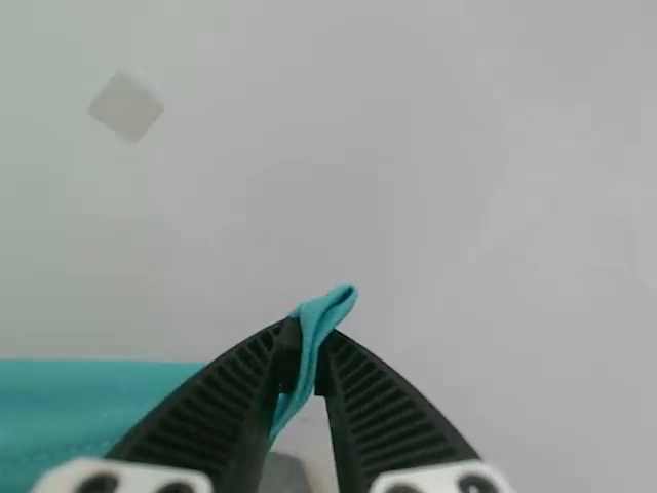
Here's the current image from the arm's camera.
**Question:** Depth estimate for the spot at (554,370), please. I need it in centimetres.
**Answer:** 68.4 cm

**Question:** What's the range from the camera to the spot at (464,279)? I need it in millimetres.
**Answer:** 664 mm

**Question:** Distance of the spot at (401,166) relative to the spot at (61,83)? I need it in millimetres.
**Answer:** 404 mm

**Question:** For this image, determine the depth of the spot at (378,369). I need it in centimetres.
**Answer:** 10.6 cm

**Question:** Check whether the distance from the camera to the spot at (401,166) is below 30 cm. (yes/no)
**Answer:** no

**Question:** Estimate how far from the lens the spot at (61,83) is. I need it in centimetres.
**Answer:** 49.5 cm

